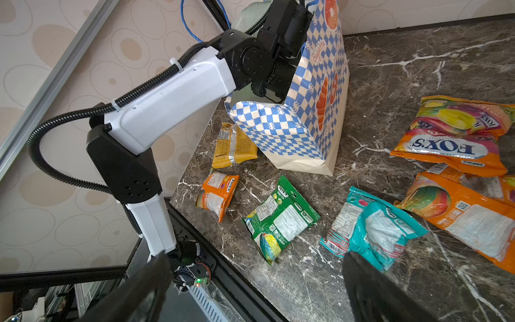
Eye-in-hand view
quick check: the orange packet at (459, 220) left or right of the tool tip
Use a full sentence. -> In the photo, the orange packet at (459, 220) is found to the right of the gripper.
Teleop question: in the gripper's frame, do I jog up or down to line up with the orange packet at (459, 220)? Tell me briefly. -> Move down.
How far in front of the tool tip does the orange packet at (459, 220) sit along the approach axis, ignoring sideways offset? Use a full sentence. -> Measured along the approach axis, the fingertips are short of the orange packet at (459, 220) by 5.7 in.
